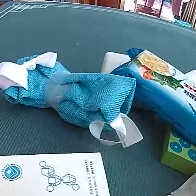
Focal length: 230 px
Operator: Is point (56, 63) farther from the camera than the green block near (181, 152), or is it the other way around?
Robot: point (56, 63)
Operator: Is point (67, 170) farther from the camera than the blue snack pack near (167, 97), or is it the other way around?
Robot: blue snack pack near (167, 97)
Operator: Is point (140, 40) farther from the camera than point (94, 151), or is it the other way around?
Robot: point (140, 40)
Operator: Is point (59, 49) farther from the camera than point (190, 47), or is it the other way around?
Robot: point (190, 47)
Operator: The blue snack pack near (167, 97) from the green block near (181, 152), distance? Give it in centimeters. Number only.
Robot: 4
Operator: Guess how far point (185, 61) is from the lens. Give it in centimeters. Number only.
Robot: 33
